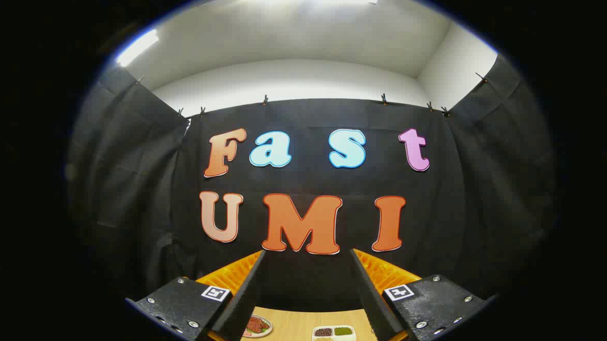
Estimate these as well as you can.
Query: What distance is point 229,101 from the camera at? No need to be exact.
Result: Roughly 137 cm
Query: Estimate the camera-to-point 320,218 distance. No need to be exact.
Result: Roughly 67 cm
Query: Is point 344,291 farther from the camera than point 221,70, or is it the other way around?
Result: Point 221,70
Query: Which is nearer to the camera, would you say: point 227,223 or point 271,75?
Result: Point 227,223
